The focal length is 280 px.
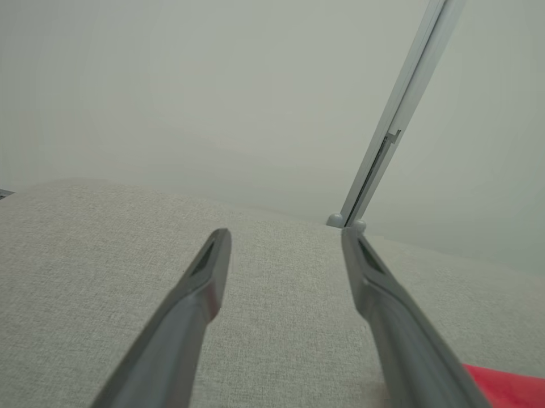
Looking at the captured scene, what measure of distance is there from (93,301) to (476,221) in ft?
3.01

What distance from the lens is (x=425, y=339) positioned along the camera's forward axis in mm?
58

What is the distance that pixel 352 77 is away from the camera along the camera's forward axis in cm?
62.3

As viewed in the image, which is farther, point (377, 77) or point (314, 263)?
point (377, 77)

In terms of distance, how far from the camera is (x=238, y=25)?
0.59m

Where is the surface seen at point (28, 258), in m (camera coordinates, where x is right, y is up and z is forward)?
(-0.226, -0.050, 0.263)

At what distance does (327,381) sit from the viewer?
0.680 feet

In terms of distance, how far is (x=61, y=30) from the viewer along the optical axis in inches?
24.43

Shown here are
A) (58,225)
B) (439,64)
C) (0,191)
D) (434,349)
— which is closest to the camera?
(434,349)

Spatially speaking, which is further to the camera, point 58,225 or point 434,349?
point 58,225

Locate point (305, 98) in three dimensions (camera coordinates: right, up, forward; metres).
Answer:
(0.079, 0.246, 0.651)

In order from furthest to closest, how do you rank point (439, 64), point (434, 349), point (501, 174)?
point (501, 174), point (439, 64), point (434, 349)

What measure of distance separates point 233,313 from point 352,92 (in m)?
0.57

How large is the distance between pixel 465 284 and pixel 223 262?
0.43m

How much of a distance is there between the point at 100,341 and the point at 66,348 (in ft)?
0.07

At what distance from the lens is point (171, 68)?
64.3 centimetres

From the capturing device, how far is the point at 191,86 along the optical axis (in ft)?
2.16

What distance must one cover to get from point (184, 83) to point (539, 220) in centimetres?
104.5

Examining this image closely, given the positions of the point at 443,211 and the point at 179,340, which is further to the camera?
the point at 443,211

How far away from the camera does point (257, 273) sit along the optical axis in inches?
11.86

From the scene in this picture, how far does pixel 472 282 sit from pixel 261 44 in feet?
1.99

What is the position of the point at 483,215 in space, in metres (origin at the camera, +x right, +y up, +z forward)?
(0.614, -0.031, 0.750)

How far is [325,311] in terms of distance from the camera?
0.886ft
